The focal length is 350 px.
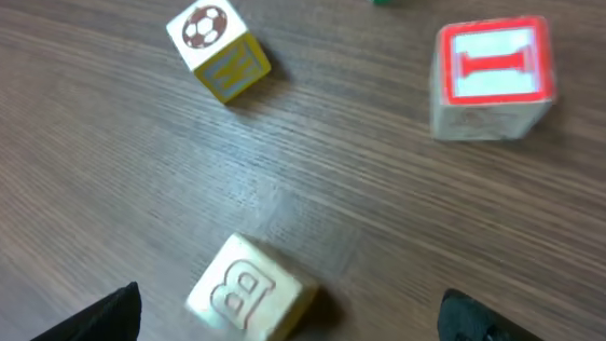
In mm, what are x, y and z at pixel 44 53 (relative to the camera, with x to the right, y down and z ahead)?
(-163, -74, 214)

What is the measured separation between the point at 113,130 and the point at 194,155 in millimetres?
53

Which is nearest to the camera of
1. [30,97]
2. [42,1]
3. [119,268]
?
[119,268]

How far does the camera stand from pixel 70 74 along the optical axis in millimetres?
204

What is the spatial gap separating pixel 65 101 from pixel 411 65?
192mm

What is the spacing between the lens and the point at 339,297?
13.7cm

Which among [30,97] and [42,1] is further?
[42,1]

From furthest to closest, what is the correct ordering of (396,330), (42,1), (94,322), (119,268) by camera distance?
(42,1)
(119,268)
(396,330)
(94,322)

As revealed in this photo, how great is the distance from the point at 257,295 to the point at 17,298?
0.14 metres

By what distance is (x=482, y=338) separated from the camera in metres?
0.07

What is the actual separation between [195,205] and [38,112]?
12.4 centimetres

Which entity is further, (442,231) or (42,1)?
(42,1)

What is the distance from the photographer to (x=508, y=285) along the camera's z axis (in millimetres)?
128

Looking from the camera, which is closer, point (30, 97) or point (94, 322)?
point (94, 322)

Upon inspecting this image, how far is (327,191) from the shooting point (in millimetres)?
152

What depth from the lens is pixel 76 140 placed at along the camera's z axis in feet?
0.62

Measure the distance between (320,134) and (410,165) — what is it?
0.04 metres

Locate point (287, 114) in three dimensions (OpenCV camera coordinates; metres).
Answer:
(-0.007, -0.026, 0.167)

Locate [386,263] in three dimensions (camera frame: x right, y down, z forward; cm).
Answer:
(3.3, 3.7, 13.8)

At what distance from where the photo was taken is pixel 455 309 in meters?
0.09

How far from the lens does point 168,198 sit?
166 millimetres

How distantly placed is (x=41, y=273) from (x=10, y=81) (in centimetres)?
12.9

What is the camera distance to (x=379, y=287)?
136 mm
